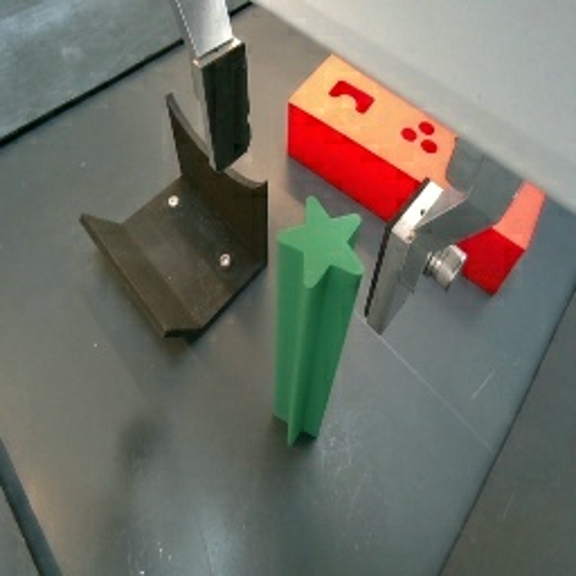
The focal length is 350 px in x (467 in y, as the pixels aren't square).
Depth comparison of the surface at [309, 223] and the surface at [262, 444]: the farther is the surface at [262, 444].
Looking through the camera, the surface at [262, 235] is about 29 cm away.
From the camera's viewpoint, the farther of the surface at [75, 147] and the surface at [349, 493] is the surface at [75, 147].
The distance of the surface at [262, 444] from the surface at [115, 417] is about 11 cm.
The surface at [516, 340] is at a depth of 29 cm.
The picture puts the surface at [115, 417] at a depth of 26 cm.
Going straight from the surface at [516, 340] to the surface at [75, 147] covers 46 cm.
Between the surface at [349, 493] and the surface at [309, 223], the distance is 16 cm.
